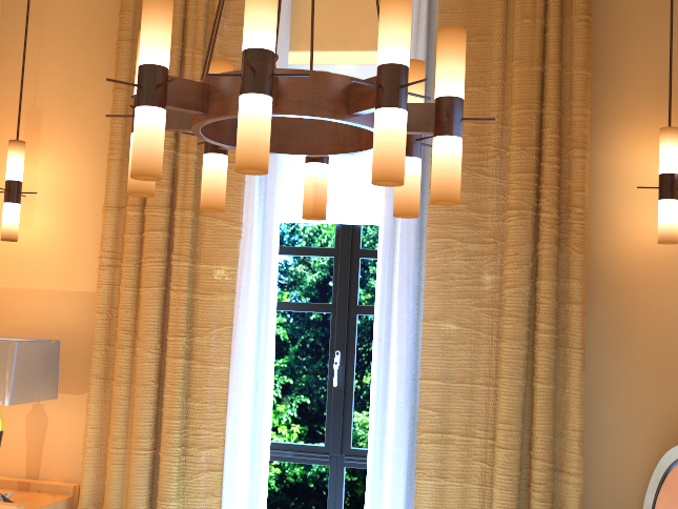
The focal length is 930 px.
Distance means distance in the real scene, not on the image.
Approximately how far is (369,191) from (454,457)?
1.45 meters

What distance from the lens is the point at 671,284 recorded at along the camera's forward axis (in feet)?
14.8

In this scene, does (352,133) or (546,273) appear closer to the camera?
(352,133)

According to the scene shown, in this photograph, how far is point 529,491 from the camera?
4.38 metres

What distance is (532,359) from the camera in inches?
175

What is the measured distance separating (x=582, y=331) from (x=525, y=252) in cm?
44

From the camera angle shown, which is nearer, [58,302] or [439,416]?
[439,416]

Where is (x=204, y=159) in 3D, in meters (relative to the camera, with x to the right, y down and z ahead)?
(-0.47, -0.33, 3.24)

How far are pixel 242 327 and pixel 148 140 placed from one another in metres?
2.18

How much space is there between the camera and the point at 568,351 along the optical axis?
14.4 feet

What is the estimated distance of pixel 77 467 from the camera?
4.85 m

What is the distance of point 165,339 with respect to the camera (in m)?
4.70

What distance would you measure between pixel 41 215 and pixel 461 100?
9.77ft

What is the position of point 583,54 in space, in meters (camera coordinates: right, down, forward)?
(1.15, -0.95, 4.46)

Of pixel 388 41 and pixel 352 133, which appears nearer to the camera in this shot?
pixel 388 41

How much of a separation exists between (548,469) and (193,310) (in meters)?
1.86

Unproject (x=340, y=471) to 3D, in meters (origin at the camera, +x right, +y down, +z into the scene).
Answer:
(0.00, 1.14, 4.91)

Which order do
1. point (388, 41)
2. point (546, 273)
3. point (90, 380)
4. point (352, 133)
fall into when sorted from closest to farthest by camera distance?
point (388, 41), point (352, 133), point (546, 273), point (90, 380)

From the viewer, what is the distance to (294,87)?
2.58m

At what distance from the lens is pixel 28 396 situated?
437 cm

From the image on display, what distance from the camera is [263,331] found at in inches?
184

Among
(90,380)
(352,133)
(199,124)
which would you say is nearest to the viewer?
(199,124)

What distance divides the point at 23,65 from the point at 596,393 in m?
3.36
